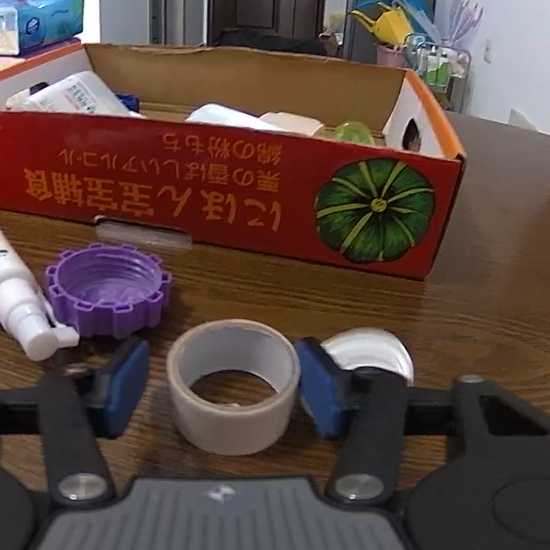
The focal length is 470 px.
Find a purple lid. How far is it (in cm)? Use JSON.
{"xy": [100, 290], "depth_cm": 21.0}
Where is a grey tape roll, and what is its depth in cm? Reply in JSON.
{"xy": [212, 347], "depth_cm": 15.7}
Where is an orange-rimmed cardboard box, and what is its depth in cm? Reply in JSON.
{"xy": [276, 193], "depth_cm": 23.1}
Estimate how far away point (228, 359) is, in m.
0.165
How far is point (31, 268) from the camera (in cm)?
23.8
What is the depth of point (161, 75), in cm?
44.4
